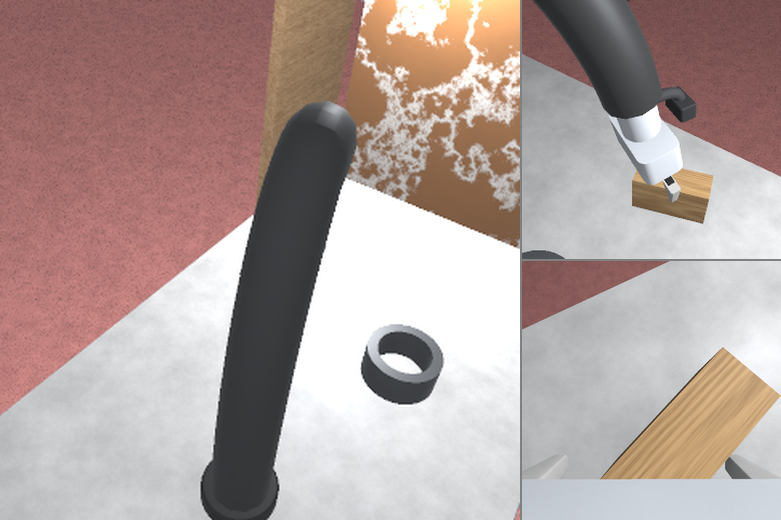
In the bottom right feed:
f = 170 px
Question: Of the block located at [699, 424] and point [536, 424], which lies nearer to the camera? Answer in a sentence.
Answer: Between the block located at [699, 424] and point [536, 424], the one more in the foreground is the block located at [699, 424].

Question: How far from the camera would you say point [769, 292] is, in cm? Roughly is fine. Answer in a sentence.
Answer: The camera sees point [769, 292] at a depth of 17 centimeters.

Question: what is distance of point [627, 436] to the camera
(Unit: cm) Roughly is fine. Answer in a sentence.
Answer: The camera sees point [627, 436] at a depth of 15 centimeters.

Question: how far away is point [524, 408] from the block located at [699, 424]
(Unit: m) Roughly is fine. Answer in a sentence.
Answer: The distance separating the block located at [699, 424] and point [524, 408] is roughly 0.16 meters.

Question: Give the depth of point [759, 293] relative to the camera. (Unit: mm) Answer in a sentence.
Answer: From the viewpoint of this photo, point [759, 293] is 168 millimeters away.

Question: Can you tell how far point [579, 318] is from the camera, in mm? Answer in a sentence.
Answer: From the viewpoint of this photo, point [579, 318] is 166 millimeters away.

